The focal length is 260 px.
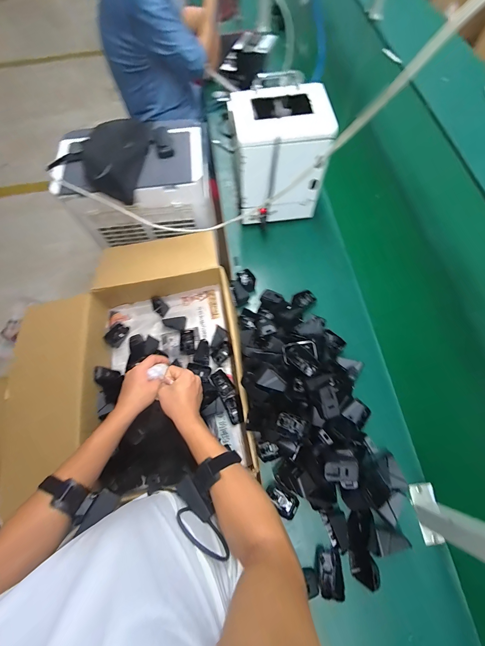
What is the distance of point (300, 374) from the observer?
58.1 cm

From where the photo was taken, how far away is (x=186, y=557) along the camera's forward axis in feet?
0.965

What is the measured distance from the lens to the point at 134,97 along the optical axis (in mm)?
1192

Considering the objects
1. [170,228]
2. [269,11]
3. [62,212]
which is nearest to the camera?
[170,228]

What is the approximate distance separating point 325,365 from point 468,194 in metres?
0.587

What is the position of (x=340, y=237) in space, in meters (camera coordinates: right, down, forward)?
(0.315, -0.275, 0.852)

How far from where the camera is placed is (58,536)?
35.2 centimetres

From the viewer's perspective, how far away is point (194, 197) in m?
0.822

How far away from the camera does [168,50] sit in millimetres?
1065

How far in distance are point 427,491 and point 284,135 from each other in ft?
2.810

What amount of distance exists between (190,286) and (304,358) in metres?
0.400

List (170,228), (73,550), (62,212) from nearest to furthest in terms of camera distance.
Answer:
(73,550), (170,228), (62,212)

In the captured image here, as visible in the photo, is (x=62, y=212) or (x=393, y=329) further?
(x=62, y=212)

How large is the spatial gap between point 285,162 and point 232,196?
32.4 cm

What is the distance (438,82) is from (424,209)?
0.765 meters

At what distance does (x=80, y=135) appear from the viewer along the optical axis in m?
0.820

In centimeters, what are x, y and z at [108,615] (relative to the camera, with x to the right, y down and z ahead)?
(-9.8, 21.5, 19.4)

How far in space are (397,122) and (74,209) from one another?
3.040 ft

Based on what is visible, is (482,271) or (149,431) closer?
(149,431)

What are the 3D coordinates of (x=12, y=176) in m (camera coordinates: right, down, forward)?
(-1.718, -1.098, 1.977)

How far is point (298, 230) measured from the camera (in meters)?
0.868

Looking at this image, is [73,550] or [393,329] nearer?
[73,550]

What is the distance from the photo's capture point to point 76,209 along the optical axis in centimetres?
79.6
